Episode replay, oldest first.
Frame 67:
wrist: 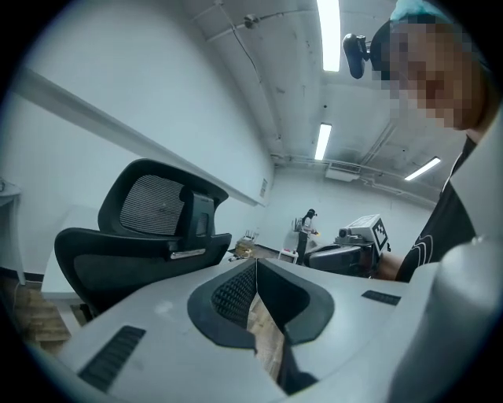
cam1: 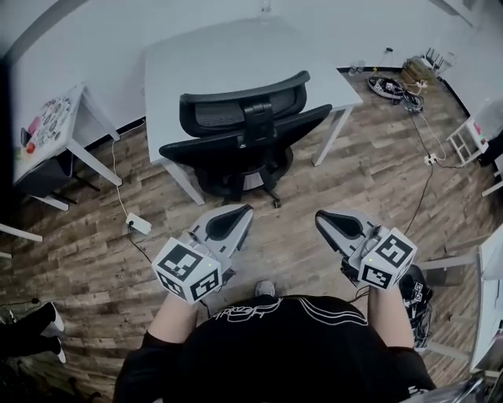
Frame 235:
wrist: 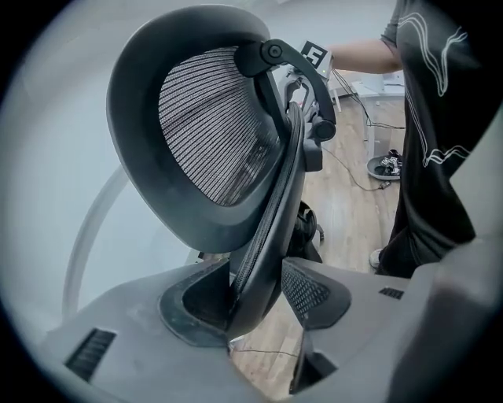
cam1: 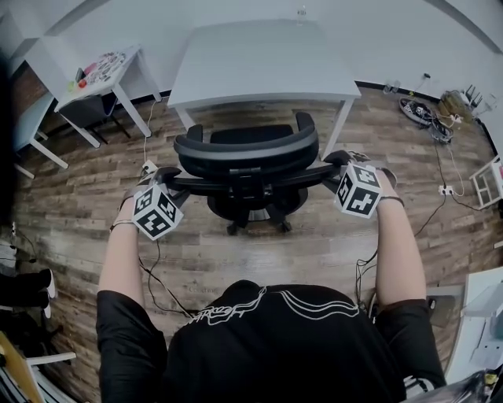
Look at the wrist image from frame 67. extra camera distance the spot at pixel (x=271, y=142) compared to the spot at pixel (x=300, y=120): 0.76 m
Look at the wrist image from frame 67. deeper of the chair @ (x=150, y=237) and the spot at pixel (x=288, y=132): the spot at pixel (x=288, y=132)
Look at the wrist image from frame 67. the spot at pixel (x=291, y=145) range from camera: 3.02 m
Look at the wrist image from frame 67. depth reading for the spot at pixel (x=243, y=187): 2.44 m
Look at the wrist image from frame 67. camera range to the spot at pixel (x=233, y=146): 1.88 m
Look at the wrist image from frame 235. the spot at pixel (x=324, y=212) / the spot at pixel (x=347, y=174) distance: 0.52 m
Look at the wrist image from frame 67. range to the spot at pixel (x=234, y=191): 2.31 m
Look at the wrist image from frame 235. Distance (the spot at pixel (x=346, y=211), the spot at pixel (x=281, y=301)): 0.90 m
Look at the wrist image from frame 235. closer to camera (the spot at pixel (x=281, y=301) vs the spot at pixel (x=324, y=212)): the spot at pixel (x=281, y=301)
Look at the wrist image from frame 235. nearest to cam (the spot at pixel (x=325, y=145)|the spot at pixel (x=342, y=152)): the spot at pixel (x=342, y=152)
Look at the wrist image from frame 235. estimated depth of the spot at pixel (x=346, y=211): 0.87 m
